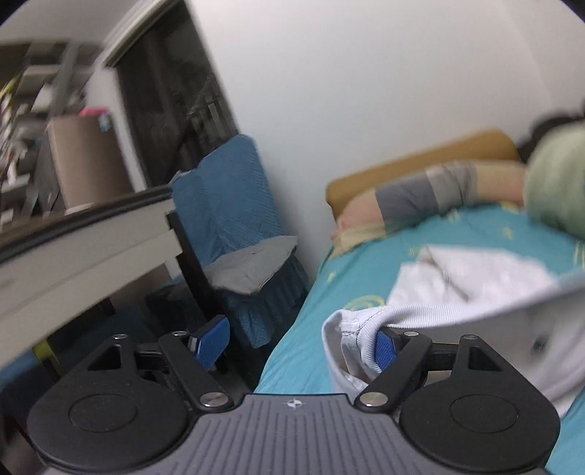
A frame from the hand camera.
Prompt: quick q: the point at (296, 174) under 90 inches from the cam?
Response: yes

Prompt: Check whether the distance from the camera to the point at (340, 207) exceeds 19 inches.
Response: yes

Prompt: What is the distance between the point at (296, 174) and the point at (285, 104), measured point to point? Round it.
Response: 13 inches

